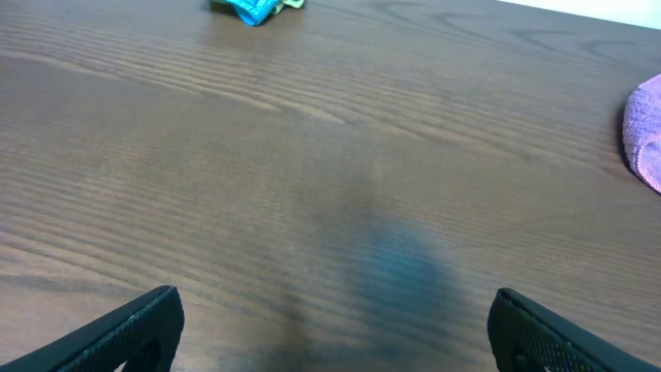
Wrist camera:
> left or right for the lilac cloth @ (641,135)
Right.
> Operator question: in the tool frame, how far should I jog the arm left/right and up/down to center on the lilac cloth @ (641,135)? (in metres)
Right by 0.313 meters; down by 0.029 meters.
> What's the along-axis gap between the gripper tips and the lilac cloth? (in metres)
0.255 meters.
